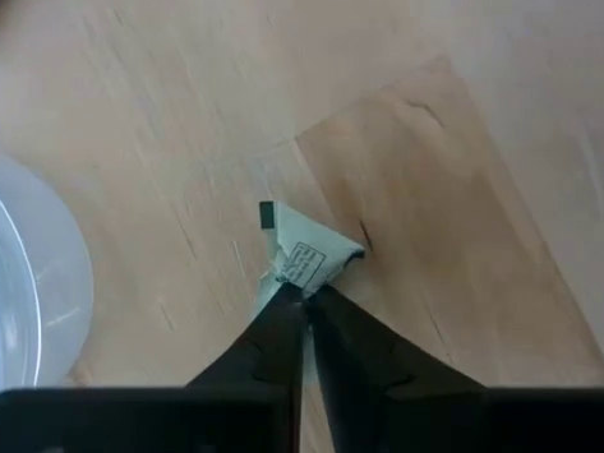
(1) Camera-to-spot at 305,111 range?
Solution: 11.1 cm
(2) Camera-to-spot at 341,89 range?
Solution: 10.9 cm
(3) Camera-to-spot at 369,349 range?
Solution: 7.1 cm
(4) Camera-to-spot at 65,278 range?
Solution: 10.8 cm
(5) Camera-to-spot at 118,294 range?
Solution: 12.4 cm
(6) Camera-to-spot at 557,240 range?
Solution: 10.6 cm
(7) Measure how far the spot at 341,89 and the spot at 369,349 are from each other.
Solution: 6.8 cm
